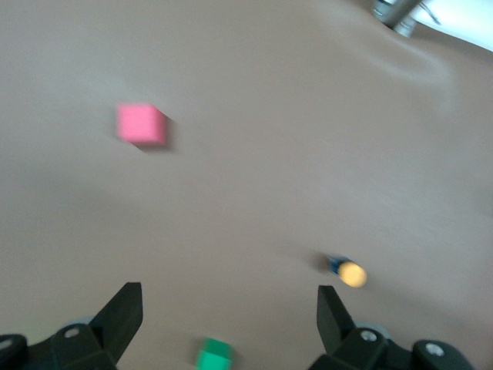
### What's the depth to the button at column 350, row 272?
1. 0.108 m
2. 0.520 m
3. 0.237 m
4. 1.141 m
2

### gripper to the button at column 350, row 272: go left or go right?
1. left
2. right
2

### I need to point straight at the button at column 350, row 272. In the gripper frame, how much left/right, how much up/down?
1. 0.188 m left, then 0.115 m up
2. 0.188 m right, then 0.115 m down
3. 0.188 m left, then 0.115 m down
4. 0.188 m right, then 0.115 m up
2

